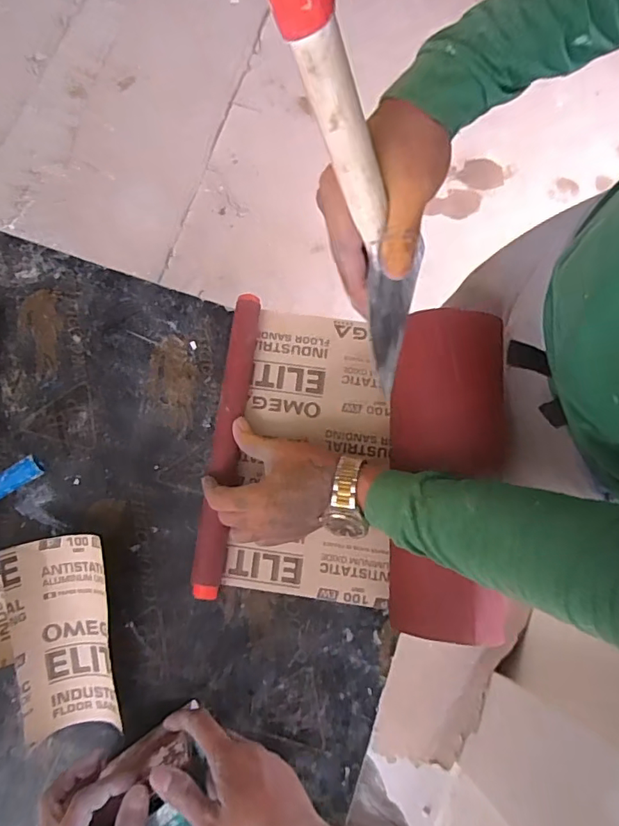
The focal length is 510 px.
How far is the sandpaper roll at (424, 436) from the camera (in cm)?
51.5
